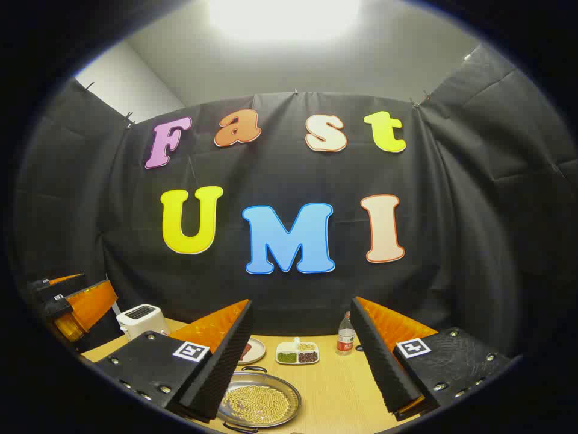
I'd like the distance from the camera to the spot at column 369, row 152.
A. 368 mm
B. 764 mm
C. 177 mm

B

checking depth order, the spot at column 412, row 94 or the spot at column 199, row 272 nearer the camera?
A. the spot at column 199, row 272
B. the spot at column 412, row 94

A

Measure the spot at column 369, row 152 to the spot at column 391, row 158, straight line.
A. 104 mm
B. 173 mm

A

Is the spot at column 391, row 158 in excess of 500 mm from the lens?
A. No
B. Yes

B

Quick one: depth of the spot at column 431, row 173?
A. 709 mm
B. 240 mm
C. 413 mm

A

distance from camera to the spot at column 134, row 208?
A. 452 mm
B. 772 mm

B

